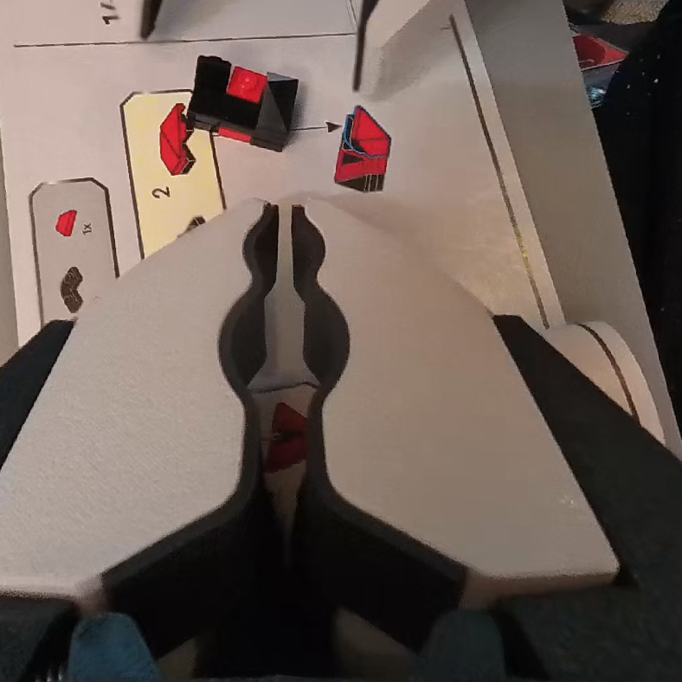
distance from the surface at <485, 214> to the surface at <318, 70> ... 57 millimeters
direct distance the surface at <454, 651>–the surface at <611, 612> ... 15 millimeters
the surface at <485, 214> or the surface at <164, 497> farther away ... the surface at <485, 214>
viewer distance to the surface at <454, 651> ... 63 millimeters
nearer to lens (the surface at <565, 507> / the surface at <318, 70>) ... the surface at <565, 507>
